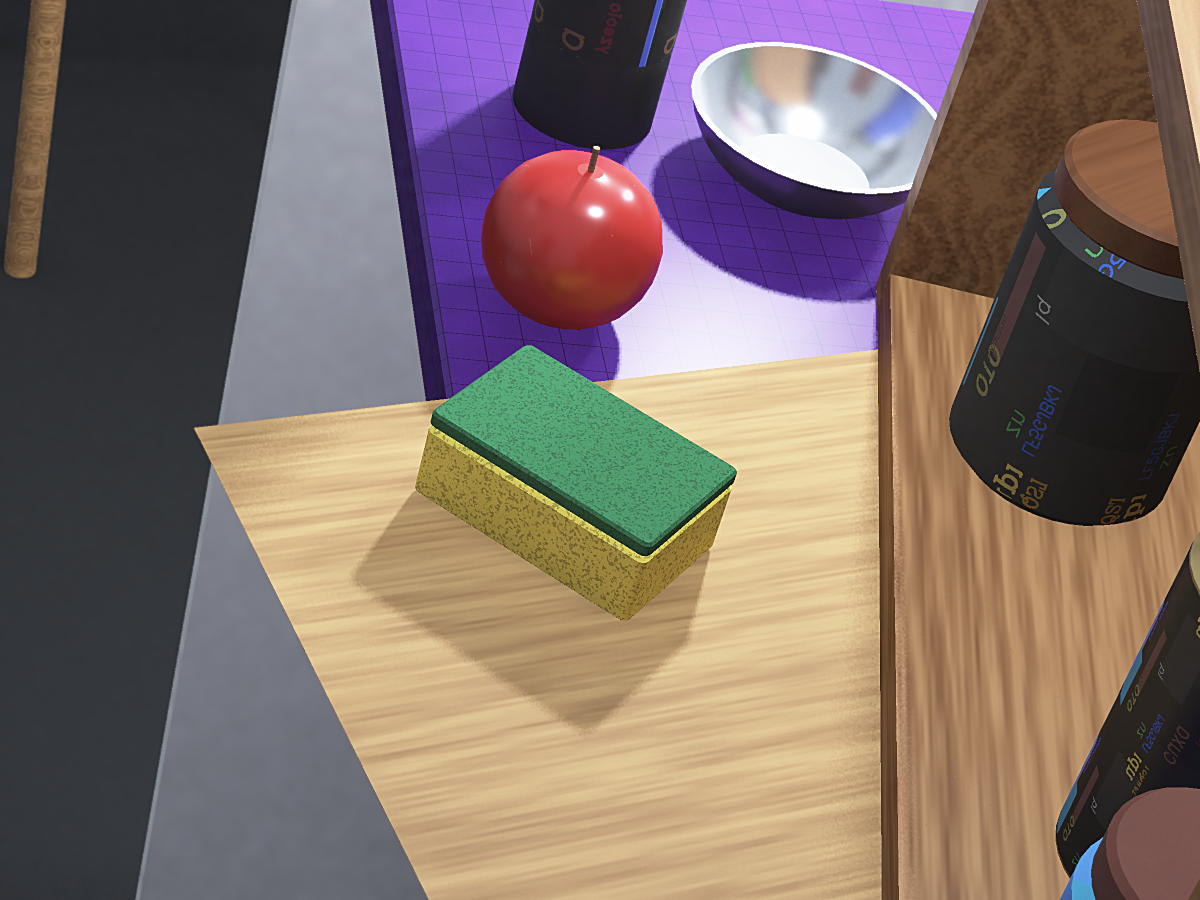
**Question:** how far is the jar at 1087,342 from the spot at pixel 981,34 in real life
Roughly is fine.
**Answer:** 0.14 m

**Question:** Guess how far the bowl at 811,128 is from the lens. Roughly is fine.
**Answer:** 1.12 m

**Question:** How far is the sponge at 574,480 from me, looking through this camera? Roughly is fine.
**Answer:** 0.85 m

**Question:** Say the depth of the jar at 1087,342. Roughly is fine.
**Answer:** 0.87 m

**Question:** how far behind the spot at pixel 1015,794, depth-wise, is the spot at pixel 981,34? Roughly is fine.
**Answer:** 0.14 m

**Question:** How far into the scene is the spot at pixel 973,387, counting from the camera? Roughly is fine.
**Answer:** 0.92 m

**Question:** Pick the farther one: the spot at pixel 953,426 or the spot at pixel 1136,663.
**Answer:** the spot at pixel 953,426

